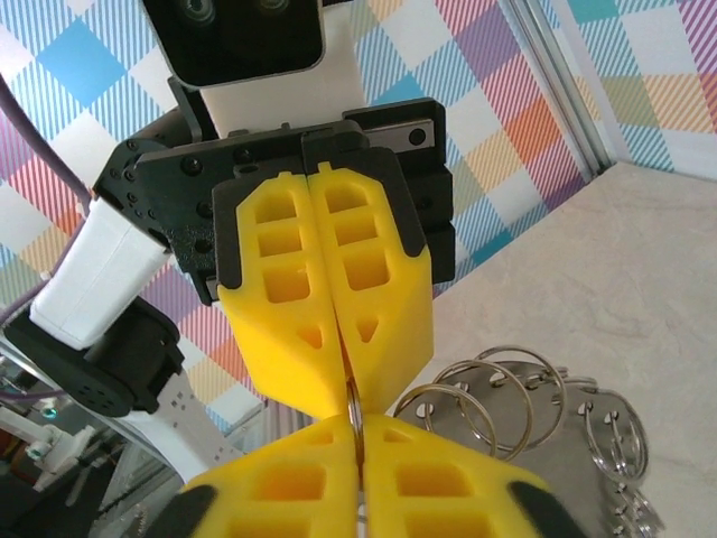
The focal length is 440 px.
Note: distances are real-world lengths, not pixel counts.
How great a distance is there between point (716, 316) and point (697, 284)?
0.053m

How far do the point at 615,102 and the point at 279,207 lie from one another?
29.64 inches

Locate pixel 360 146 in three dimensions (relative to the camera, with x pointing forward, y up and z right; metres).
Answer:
(0.128, 0.036, 0.002)

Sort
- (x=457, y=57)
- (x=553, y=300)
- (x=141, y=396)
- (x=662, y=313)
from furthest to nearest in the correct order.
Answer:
(x=457, y=57)
(x=553, y=300)
(x=662, y=313)
(x=141, y=396)

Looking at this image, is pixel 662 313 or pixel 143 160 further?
pixel 662 313

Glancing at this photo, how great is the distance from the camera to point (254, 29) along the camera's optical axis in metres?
0.111

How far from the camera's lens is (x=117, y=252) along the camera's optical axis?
1.016ft

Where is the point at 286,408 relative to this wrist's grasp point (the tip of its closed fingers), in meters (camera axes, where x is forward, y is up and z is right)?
(0.753, -0.230, -0.130)

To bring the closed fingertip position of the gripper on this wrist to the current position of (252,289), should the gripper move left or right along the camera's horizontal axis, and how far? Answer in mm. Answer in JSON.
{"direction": "left", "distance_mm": 24}

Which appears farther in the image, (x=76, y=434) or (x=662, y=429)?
(x=76, y=434)

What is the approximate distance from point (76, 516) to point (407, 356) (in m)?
1.493

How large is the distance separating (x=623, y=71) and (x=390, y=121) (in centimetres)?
64.9

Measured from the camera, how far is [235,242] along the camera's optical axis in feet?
0.355

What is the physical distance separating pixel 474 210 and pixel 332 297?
778 mm

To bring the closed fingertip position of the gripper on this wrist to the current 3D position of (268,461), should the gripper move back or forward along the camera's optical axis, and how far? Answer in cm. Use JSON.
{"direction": "back", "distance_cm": 2.2}

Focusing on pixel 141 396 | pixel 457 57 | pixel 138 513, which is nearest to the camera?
pixel 141 396

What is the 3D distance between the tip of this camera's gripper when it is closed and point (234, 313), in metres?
0.038

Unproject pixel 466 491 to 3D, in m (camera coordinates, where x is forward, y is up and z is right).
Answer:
(0.065, -0.033, 0.017)

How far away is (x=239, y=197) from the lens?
0.117 m

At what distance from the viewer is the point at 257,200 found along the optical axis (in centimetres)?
11.5

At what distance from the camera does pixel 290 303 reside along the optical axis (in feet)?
0.320

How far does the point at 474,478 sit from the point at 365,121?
0.117m

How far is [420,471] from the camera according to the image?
0.233 ft

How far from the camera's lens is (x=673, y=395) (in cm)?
43.6

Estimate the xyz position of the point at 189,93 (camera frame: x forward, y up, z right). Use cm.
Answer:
(20.6, 8.3, -7.7)

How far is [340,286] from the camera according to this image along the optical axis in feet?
0.326
